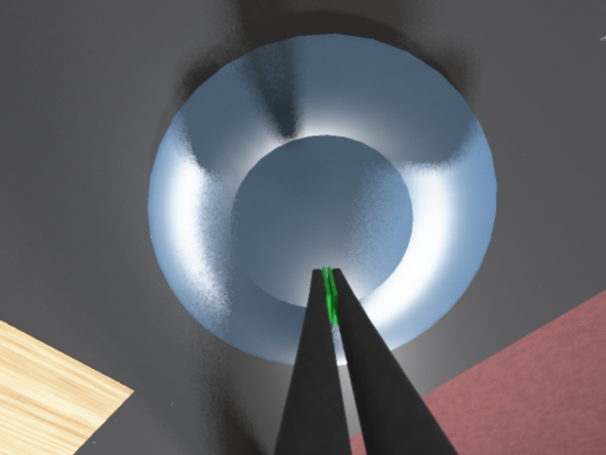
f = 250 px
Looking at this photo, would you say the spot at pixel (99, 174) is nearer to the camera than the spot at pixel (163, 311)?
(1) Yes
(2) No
1
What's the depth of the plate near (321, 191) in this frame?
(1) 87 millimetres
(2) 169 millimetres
2
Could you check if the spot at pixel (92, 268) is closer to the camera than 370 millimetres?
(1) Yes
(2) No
1
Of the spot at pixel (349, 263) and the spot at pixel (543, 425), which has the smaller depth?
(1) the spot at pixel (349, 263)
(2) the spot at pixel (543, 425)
1
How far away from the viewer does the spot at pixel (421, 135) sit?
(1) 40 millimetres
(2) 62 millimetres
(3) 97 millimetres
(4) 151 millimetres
4
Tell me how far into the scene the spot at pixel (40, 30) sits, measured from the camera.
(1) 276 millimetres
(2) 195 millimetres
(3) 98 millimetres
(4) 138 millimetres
4
